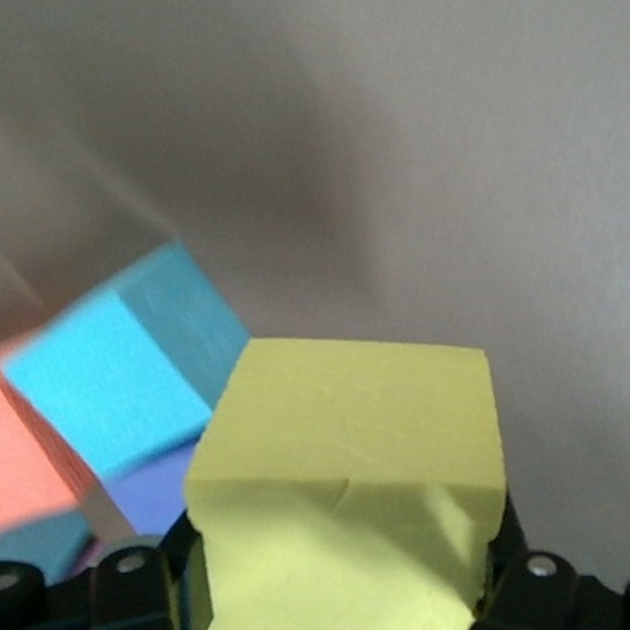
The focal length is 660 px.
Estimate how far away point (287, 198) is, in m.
0.272
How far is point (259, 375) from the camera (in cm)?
15.1
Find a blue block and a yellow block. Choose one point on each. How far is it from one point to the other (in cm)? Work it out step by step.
Blue block: at (129, 370), depth ≈ 23.6 cm
Yellow block: at (353, 480), depth ≈ 12.1 cm
Gap across the image ≈ 8.9 cm
Depth gap = 23.6 - 12.1 = 11.5 cm
Straight-line distance = sqrt(gap across the image^2 + depth gap^2) = sqrt(8.9^2 + 11.5^2) = 14.5 cm
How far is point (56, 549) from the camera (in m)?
0.315
